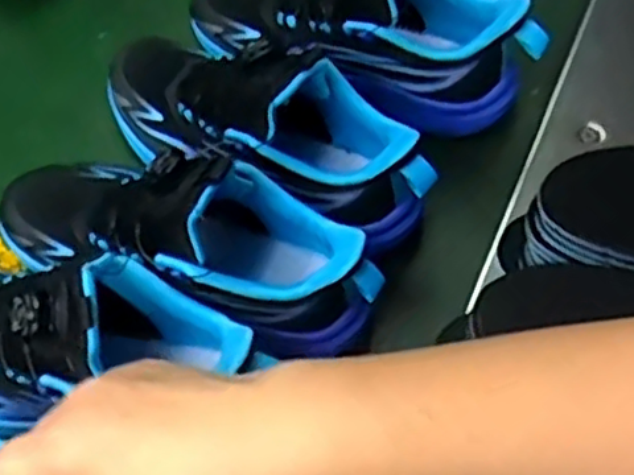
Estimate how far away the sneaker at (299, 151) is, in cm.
54.5
